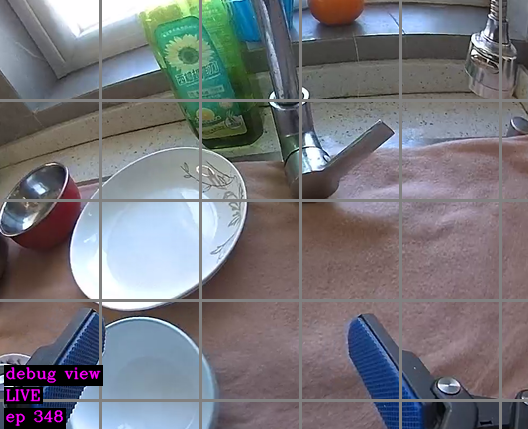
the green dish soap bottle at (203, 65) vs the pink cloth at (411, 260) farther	The green dish soap bottle
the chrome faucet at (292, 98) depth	27 centimetres
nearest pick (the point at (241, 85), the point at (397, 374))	The point at (397, 374)
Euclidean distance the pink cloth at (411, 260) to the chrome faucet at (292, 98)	16 centimetres
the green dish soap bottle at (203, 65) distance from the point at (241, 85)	5 centimetres
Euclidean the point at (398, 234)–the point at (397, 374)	19 centimetres
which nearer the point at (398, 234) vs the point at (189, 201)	The point at (398, 234)
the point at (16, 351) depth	26 centimetres
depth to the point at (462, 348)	19 centimetres
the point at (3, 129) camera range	48 centimetres
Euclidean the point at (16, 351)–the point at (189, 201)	25 centimetres
